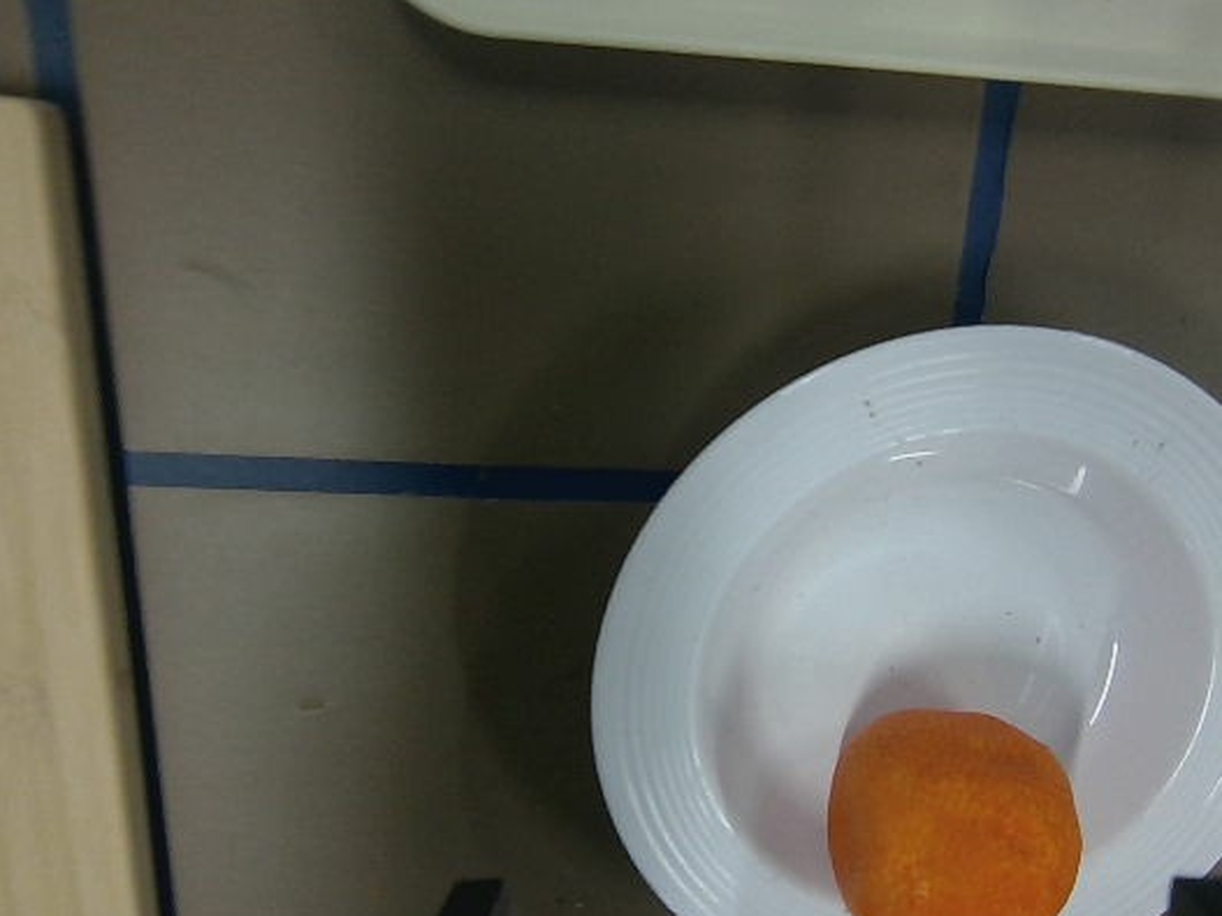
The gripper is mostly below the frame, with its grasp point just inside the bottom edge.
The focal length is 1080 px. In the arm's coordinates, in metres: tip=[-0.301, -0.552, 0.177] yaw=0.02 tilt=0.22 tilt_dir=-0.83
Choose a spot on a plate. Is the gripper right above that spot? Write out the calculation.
Plate: pixel (1021, 527)
Spot straight below the gripper: (715, 583)
Offset right in the image ~ 0.095 m
Offset up in the image ~ 0.006 m
Image right, in the arm's axes = (cos(yaw), sin(yaw)) = (cos(0.02), sin(0.02)) = (1.000, 0.020)
Image up, in the arm's axes = (-sin(yaw), cos(yaw)) = (-0.020, 1.000)
Move = offset right * image right + offset up * image up = 0.095 * (1.000, 0.020) + 0.006 * (-0.020, 1.000) = (0.095, 0.008) m
New position = tip + move = (-0.301, -0.552) + (0.095, 0.008) = (-0.206, -0.544) m
Length of the move = sqrt(0.095**2 + 0.008**2) = 0.095 m
Lined up (within 0.02 m)? 0.095 >= 0.02, so no
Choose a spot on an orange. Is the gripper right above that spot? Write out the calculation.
Orange: pixel (954, 824)
Spot straight below the gripper: (715, 583)
Offset right in the image ~ 0.060 m
Offset up in the image ~ -0.062 m
Image right, in the arm's axes = (cos(yaw), sin(yaw)) = (cos(0.02), sin(0.02)) = (1.000, 0.020)
Image up, in the arm's axes = (-sin(yaw), cos(yaw)) = (-0.020, 1.000)
Move = offset right * image right + offset up * image up = 0.060 * (1.000, 0.020) + (-0.062) * (-0.020, 1.000) = (0.061, -0.061) m
New position = tip + move = (-0.301, -0.552) + (0.061, -0.061) = (-0.240, -0.613) m
Length of the move = sqrt(0.061**2 + (-0.061)**2) = 0.086 m
Lined up (within 0.02 m)? 0.086 >= 0.02, so no
